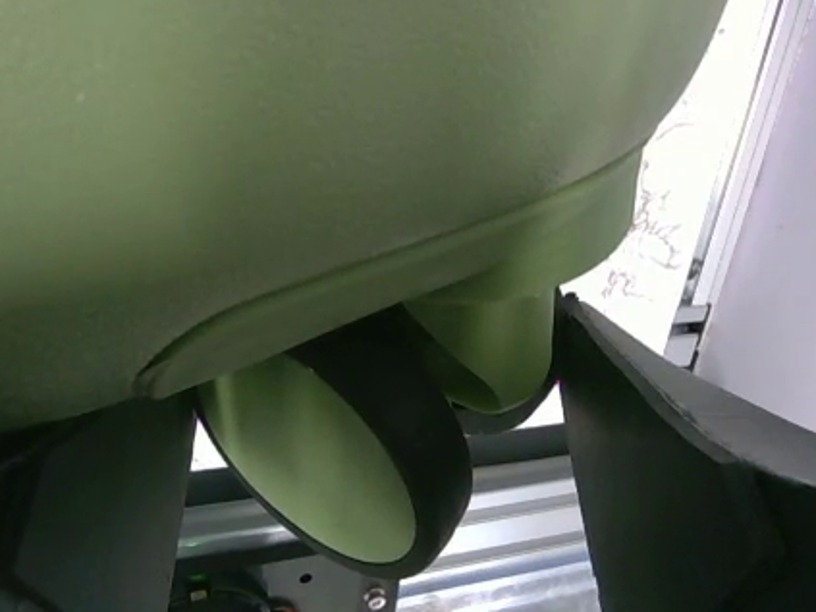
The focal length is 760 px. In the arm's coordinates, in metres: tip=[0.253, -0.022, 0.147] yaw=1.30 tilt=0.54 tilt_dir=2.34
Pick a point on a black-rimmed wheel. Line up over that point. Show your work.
Black-rimmed wheel: pixel (338, 468)
Going straight down, the gripper lands at: (380, 321)
Offset right in the picture ~ -0.016 m
Offset up in the picture ~ -0.006 m
Picture right, in the arm's axes = (cos(yaw), sin(yaw)) = (cos(1.30), sin(1.30)) = (0.267, 0.964)
Picture up, in the arm's axes = (-sin(yaw), cos(yaw)) = (-0.964, 0.267)
Move = offset right * picture right + offset up * picture up = -0.016 * (0.267, 0.964) + (-0.006) * (-0.964, 0.267) = (0.002, -0.017) m
Target = tip + move = (0.253, -0.022) + (0.002, -0.017) = (0.255, -0.039) m
Distance to move = sqrt(0.002**2 + (-0.017)**2) = 0.017 m
Lined up already (within 0.02 m)? 0.017 < 0.02, so yes
